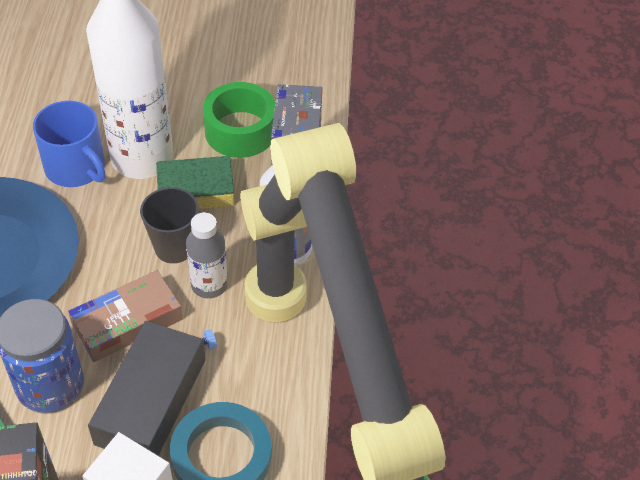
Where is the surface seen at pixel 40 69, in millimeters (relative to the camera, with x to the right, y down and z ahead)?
(-417, -254, 1627)

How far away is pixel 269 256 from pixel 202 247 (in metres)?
0.09

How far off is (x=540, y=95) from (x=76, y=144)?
148.4cm

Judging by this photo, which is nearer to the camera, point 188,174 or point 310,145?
point 310,145

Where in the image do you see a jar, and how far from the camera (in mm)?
(40, 355), 1183 mm

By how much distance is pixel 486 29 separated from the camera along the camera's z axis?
9.071 feet

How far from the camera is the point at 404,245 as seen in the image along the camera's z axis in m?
2.33

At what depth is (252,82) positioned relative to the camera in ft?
5.32

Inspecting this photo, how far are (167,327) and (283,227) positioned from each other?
0.20 meters

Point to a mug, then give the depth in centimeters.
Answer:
[73,157], 144.3 centimeters

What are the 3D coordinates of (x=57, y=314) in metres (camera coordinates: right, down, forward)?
(-0.291, 0.083, 1.208)

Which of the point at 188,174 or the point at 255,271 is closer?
the point at 255,271

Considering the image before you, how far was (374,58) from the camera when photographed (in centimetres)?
268.8

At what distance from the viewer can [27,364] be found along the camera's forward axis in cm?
118.9

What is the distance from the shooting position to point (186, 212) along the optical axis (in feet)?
4.62

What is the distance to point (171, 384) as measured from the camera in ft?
4.09

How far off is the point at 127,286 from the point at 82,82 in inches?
16.01

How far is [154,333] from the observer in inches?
50.73
